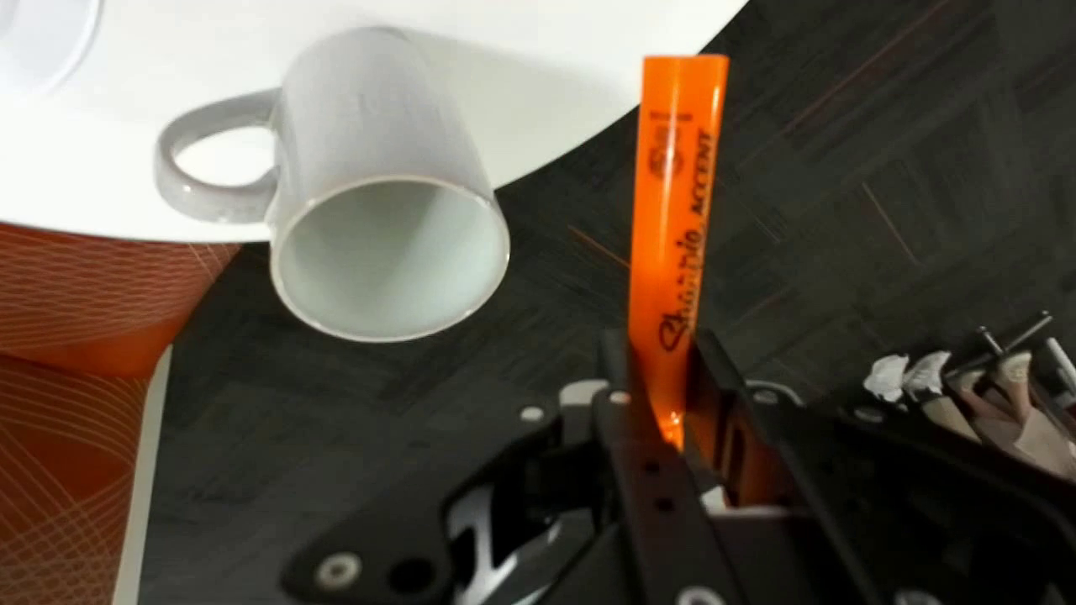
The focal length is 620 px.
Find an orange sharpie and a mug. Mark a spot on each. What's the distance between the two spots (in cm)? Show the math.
Orange sharpie: at (682, 106), depth ≈ 13.0 cm
Mug: at (371, 200), depth ≈ 28.7 cm
Gap across the image ≈ 10.9 cm
Depth gap = 28.7 − 13.0 = 15.7 cm
Total distance = √(gap across the image² + depth gap²) = √(10.9² + 15.7²) = 19.1 cm
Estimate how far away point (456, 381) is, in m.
1.92
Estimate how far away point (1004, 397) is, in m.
3.09
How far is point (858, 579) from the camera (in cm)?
7.3
